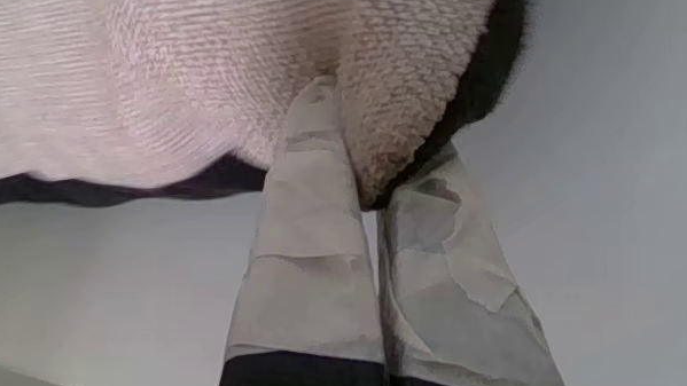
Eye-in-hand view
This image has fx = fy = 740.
Q1. Depth to the spot at (205, 84), please. Answer in a sentence.
A1. I'd estimate 13.7 centimetres.

Q2. the depth at the spot at (579, 206)? Tell me briefly.
A2. About 19.4 centimetres from the camera.

Q3. Quick one: the spot at (611, 155) nearer the lens than the spot at (263, 92)? True or false?
A3. false

Q4. Which is nearest the camera out of the spot at (39, 274) and the spot at (61, 86)? Answer in a sentence.
A4. The spot at (61, 86) is closer to the camera.

Q5. So how far away from us is the spot at (82, 298) in this picture? Tell me briefly.
A5. About 26.1 centimetres.

Q6. Measure how far the spot at (61, 86) and the spot at (263, 92) are from each other. Tell me briefly.
A6. ~5.0 centimetres

